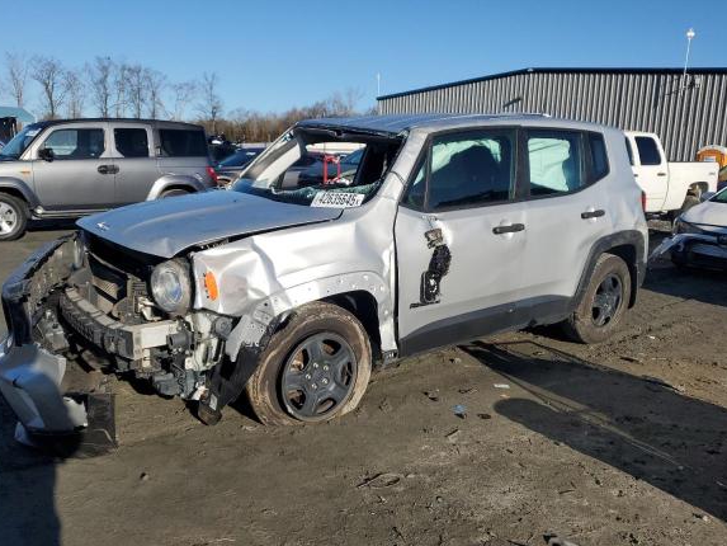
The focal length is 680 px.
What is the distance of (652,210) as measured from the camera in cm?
1371

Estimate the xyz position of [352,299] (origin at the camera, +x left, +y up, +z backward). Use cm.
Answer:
(7, -16, -419)

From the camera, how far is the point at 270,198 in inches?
181

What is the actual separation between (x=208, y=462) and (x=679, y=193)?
42.9 feet

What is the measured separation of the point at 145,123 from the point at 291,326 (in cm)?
884

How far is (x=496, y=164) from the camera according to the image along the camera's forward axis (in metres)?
4.85

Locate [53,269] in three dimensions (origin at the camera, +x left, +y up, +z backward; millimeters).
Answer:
(1956, 20, -4221)

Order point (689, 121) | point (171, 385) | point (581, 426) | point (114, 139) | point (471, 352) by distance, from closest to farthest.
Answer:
point (171, 385) → point (581, 426) → point (471, 352) → point (114, 139) → point (689, 121)

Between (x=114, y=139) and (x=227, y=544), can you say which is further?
(x=114, y=139)

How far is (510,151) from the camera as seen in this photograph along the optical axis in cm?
491

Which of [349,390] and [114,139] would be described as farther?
[114,139]

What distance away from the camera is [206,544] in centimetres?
298

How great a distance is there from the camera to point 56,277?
4.22 m

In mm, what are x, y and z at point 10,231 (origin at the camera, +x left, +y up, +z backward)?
(5743, 672, -10871)

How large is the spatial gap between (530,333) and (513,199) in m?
1.79

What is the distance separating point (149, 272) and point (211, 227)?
424 millimetres

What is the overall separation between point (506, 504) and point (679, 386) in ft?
7.93

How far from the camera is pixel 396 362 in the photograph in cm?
440

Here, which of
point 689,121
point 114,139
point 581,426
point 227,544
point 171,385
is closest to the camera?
point 227,544

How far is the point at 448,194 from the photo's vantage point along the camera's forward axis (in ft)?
14.9

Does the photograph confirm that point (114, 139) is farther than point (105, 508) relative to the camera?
Yes

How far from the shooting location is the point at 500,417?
14.5ft

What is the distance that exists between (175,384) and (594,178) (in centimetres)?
372
